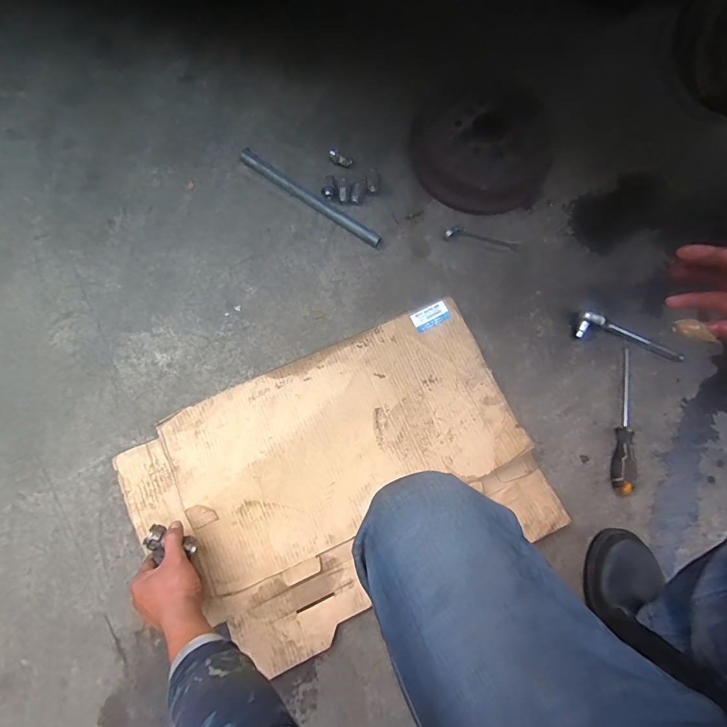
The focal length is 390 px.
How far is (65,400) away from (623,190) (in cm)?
110.1

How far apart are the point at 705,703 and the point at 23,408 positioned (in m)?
0.938

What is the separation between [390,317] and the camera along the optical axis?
70.6 cm

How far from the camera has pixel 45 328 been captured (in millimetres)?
693

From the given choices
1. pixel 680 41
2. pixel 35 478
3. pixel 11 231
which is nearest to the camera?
pixel 680 41

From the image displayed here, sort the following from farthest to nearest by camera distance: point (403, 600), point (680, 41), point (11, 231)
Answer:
point (11, 231) → point (680, 41) → point (403, 600)

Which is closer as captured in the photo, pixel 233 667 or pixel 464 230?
pixel 233 667

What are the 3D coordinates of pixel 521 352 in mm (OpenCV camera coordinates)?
(283, -20, 703)

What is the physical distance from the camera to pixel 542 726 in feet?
0.884

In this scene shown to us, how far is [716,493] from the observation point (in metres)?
0.659

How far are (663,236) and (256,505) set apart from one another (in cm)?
90.7

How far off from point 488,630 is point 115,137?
1.000m

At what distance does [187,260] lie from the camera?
0.724 m

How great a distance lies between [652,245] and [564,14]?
0.453 m

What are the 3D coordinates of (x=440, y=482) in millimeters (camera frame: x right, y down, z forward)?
(69, 107, 354)

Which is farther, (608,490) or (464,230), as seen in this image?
(464,230)

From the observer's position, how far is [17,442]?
0.652m

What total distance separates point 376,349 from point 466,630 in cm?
45.0

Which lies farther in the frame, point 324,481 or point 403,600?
point 324,481

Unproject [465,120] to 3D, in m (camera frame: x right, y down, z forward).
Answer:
(0.188, -0.448, 0.725)

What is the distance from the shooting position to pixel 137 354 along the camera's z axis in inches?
27.03

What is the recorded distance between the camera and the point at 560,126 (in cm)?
77.4

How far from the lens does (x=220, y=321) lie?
0.700m
